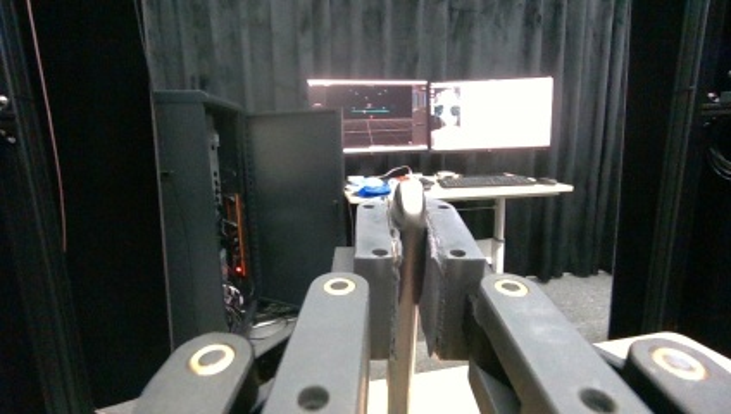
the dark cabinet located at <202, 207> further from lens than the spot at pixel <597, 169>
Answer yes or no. No
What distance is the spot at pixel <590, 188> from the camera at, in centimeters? The spot at pixel <590, 188> sits about 238.1 centimeters away.
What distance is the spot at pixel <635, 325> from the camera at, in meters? Looks like 1.482 meters.
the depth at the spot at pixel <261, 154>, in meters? It's about 1.846 meters away.
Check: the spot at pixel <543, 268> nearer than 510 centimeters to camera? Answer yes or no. Yes
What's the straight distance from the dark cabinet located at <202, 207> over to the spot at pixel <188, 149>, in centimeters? 21.3 centimeters
